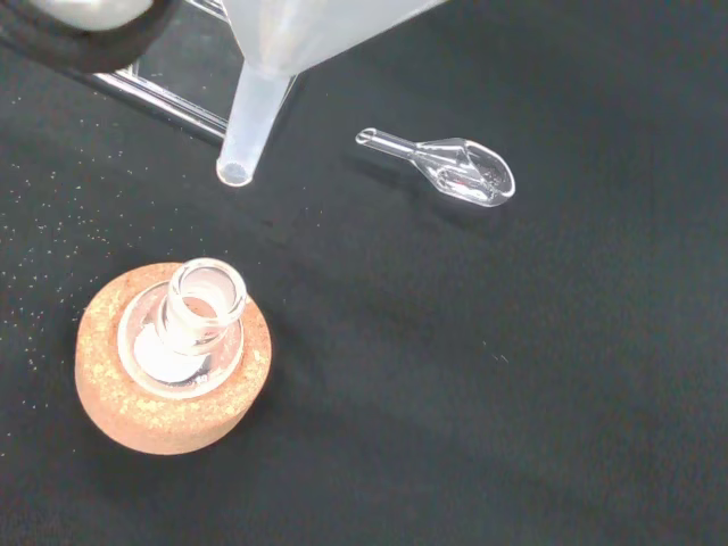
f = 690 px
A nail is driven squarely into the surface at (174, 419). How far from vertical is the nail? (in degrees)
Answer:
About 5 deg.
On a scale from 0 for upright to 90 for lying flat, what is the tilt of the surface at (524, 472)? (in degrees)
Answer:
About 90 deg.
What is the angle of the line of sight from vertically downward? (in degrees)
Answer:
About 38 deg.
